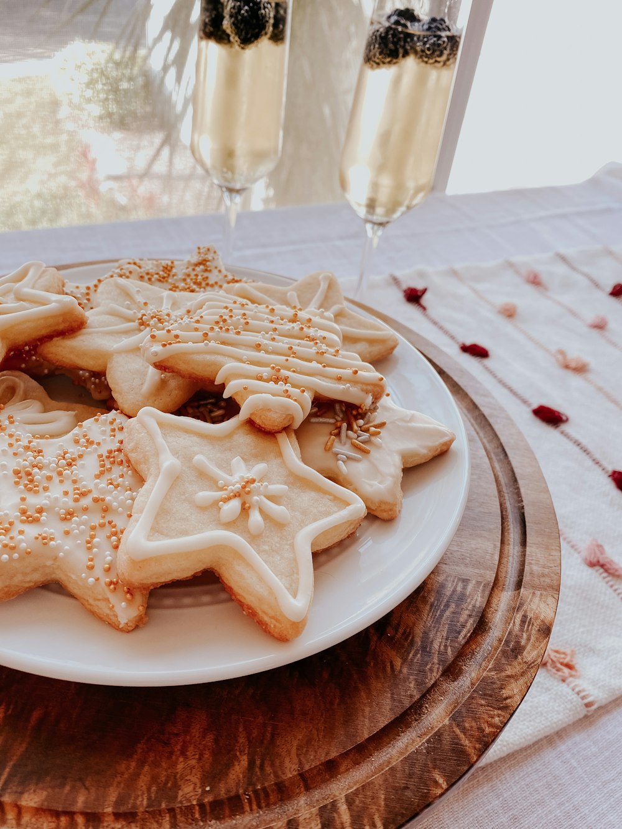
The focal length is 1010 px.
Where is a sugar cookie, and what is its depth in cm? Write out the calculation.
Position in the image: (264, 358)
Edges: (151, 332), (385, 386)
Size in pixels = sqrt((385 - 151)^2 + (386 - 332)^2) = 240 px
Physical size: about 8.9 cm
Distance from the camera = focal length * physical size / size in pixels = 1010 * 8.9 / 240 = 37.5 cm
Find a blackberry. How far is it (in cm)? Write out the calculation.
Position in the image: (436, 42)
Edges: (431, 17), (440, 66)
Size in pixels = sqrt((440 - 431)^2 + (66 - 17)^2) = 50 px
Physical size: about 2.2 cm
Distance from the camera = focal length * physical size / size in pixels = 1010 * 2.2 / 50 = 44.4 cm
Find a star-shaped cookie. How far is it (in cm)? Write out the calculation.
Position in the image: (231, 514)
Edges: (125, 449), (311, 560)
Size in pixels = sqrt((311 - 125)^2 + (560 - 449)^2) = 217 px
Physical size: about 7.1 cm
Distance from the camera = focal length * physical size / size in pixels = 1010 * 7.1 / 217 = 33.0 cm
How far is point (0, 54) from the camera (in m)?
0.64
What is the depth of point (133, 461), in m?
0.35
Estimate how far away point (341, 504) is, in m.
0.35
